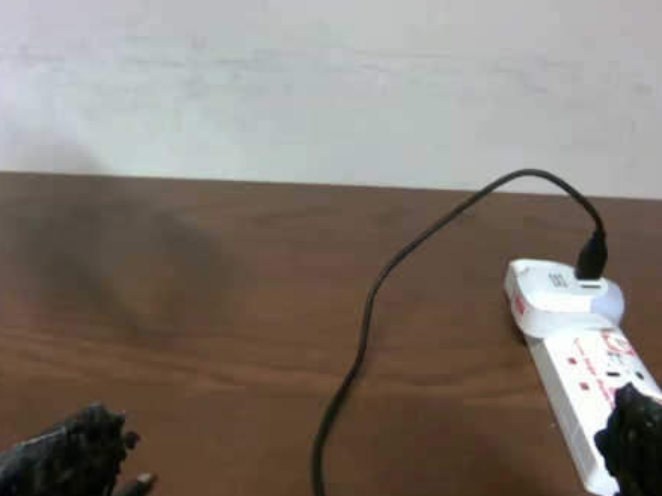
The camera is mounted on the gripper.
the white adapter at (x=567, y=309) separation from fingertips	285 mm.
